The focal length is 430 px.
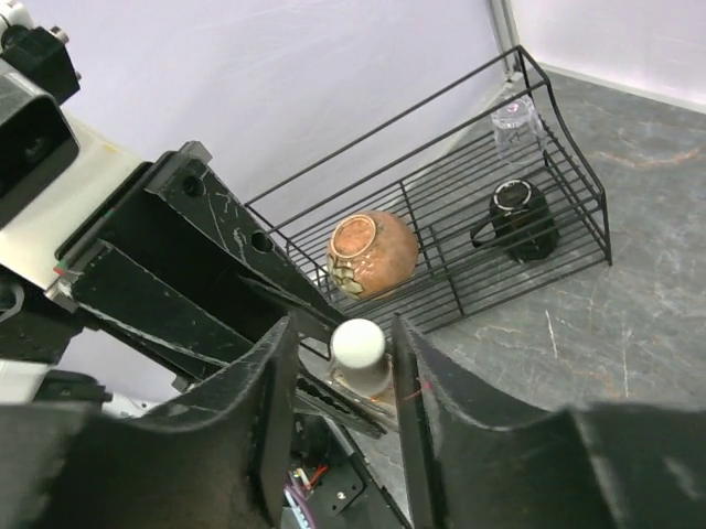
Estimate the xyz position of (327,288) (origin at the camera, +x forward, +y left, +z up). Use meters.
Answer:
(0.790, 0.044, -0.041)

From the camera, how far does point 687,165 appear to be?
598 millimetres

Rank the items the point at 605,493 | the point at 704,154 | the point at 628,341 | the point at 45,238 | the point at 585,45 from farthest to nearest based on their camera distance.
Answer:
the point at 585,45 → the point at 704,154 → the point at 628,341 → the point at 45,238 → the point at 605,493

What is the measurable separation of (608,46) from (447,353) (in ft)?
1.849

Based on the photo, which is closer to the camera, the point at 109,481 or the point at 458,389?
the point at 109,481

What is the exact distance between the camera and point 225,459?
0.061 metres

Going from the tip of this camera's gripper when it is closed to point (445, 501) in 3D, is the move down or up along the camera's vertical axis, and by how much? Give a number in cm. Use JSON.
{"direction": "down", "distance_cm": 1.7}

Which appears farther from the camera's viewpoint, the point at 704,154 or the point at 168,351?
the point at 704,154

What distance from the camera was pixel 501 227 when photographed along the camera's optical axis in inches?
23.23

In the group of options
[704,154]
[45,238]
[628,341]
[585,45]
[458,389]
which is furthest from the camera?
[585,45]

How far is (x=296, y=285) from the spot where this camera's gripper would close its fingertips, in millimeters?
33

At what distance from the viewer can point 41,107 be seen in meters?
0.122

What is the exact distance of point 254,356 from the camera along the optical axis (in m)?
0.106

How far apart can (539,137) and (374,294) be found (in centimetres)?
29.5

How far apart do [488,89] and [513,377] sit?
0.616 m

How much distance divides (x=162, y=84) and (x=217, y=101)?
78 mm

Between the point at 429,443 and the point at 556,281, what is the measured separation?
1.977ft

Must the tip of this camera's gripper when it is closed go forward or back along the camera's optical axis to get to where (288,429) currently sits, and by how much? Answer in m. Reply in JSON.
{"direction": "back", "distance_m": 0.030}

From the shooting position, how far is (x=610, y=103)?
0.707 metres

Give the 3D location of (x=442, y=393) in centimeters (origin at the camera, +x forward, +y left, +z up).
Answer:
(8.2, -1.8, -2.5)

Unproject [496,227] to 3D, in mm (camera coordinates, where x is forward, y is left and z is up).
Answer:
(597, -202, 52)

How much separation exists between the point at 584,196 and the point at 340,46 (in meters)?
0.445

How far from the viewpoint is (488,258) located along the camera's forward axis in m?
0.680

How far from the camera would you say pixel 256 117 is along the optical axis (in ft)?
2.205

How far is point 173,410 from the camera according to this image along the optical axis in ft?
0.239

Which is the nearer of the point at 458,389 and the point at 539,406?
the point at 458,389

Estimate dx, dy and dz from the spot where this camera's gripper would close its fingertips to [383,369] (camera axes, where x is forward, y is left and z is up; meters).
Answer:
(-0.010, -0.012, -0.013)
